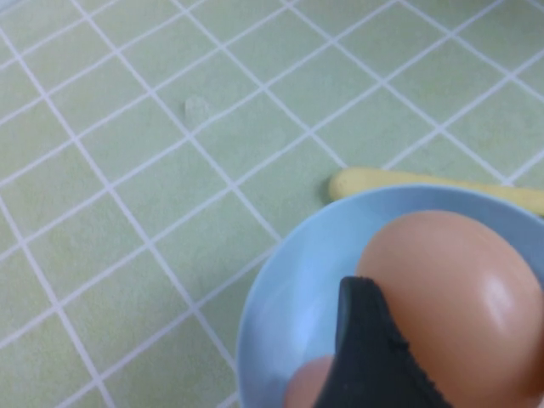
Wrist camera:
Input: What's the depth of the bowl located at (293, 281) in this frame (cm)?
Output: It's about 19.8 cm away.
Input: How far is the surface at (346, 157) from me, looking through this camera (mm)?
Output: I'd say 269 mm.
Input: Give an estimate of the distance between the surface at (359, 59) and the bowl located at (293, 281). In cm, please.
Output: They're about 16.0 cm apart.
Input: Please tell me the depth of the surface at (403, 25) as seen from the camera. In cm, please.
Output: Maybe 31.0 cm.
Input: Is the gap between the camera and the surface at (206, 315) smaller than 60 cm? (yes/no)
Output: Yes.
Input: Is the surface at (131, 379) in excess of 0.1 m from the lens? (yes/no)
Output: Yes.
